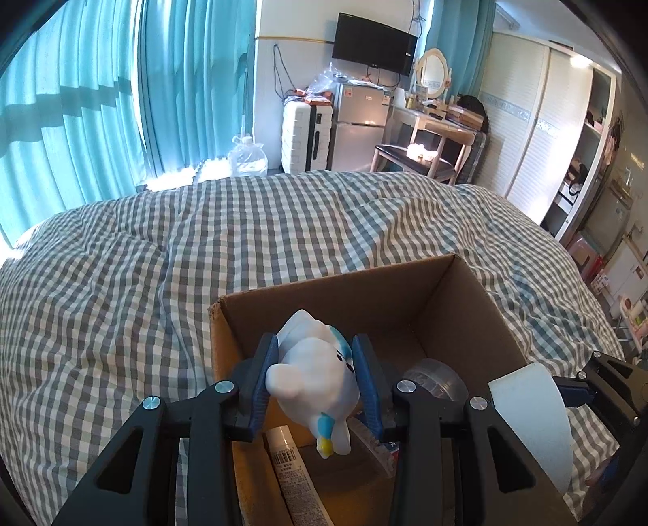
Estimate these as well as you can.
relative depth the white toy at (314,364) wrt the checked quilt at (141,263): -0.174 metres.
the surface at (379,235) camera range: 0.321 metres.
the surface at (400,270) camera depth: 0.170 metres.
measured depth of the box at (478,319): 0.160 metres.
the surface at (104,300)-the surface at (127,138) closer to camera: The surface at (104,300).
